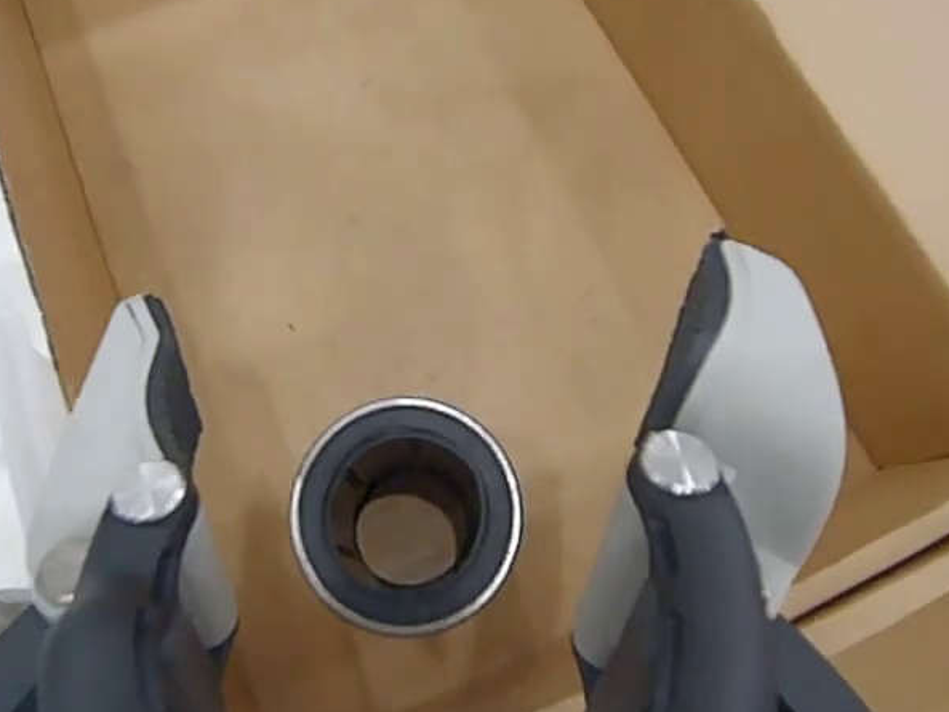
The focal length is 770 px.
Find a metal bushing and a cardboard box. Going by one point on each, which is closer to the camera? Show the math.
Metal bushing: pixel (408, 512), depth: about 23.0 cm
Cardboard box: pixel (394, 24), depth: about 29.0 cm
Comparison: 23.0 < 29.0
Closer to the camera: metal bushing
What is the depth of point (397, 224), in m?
0.263
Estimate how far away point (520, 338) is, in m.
0.249
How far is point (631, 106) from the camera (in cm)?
27.7
